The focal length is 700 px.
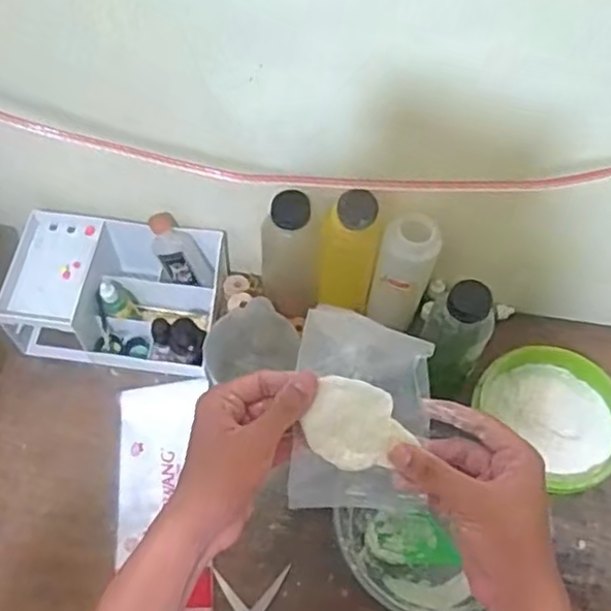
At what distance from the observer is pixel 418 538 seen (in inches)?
28.19

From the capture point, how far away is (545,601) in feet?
1.37

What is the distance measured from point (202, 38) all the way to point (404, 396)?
1.152 ft

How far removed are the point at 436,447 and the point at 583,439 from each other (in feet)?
1.11

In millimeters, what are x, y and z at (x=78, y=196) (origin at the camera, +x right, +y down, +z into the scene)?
(-265, -127, 814)

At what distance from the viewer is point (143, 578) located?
16.43 inches

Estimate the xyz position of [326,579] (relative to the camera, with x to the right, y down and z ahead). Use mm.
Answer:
(22, 285, 716)

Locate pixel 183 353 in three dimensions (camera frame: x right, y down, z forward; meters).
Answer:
(-0.139, 0.055, 0.787)

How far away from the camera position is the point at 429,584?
28.05 inches

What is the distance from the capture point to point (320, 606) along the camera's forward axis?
2.296ft

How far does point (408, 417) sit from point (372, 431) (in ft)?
0.09

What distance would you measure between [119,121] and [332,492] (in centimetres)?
42.2

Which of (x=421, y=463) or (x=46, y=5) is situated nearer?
(x=421, y=463)

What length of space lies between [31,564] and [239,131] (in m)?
0.49

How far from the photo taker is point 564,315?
840 mm

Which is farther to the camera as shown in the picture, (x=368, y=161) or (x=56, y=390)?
(x=56, y=390)

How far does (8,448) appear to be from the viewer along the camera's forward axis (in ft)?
2.52

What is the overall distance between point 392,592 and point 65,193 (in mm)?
575

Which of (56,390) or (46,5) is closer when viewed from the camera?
(46,5)

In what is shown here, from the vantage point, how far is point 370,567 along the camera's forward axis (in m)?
0.71

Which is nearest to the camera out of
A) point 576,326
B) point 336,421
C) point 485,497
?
point 485,497

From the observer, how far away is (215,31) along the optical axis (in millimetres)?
599

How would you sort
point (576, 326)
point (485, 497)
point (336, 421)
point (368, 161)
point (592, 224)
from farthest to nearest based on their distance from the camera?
1. point (576, 326)
2. point (592, 224)
3. point (368, 161)
4. point (336, 421)
5. point (485, 497)
